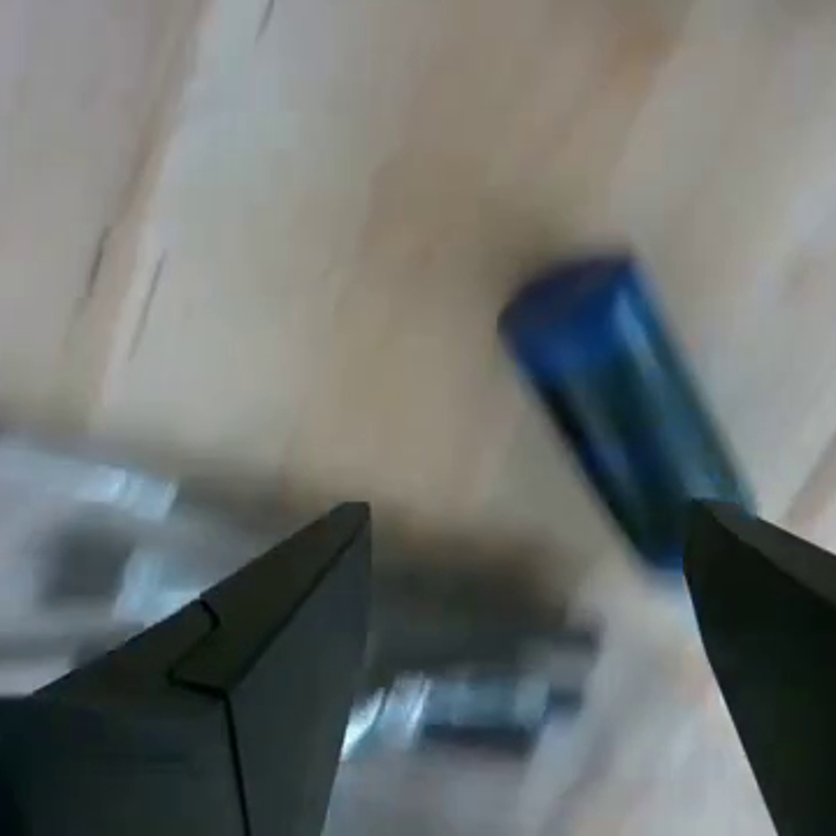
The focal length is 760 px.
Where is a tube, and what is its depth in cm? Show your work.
Pixel: (623, 442)
Edges: (571, 450), (689, 376)
Span in the image = sqrt((689 - 571)^2 + (450 - 376)^2) = 139 px
Actual span ≈ 3.0 cm
Distance = focal length * actual span / span in the image = 760 * 3.0 / 139 = 16.4 cm
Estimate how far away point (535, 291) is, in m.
0.174
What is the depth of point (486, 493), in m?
0.200
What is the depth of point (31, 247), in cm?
16.2
